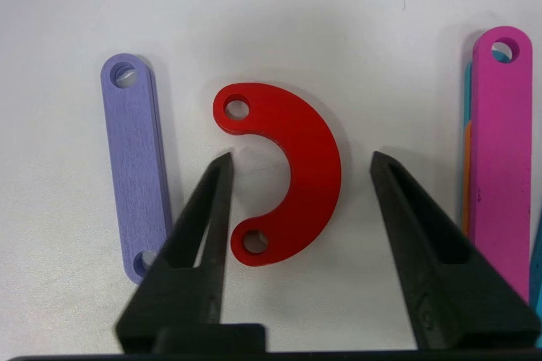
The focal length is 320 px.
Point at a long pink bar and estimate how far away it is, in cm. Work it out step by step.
Location: (502, 80)
Edge pixels: (470, 163), (530, 164)
Size in pixels = √((530 − 470)² + (164 − 163)²) = 60 px
Physical size ≈ 2.2 cm
Depth = focal length × physical size / size in pixels = 320 × 2.2 / 60 = 11.7 cm
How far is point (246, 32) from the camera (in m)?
0.131
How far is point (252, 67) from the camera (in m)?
0.131
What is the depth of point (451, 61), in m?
0.129
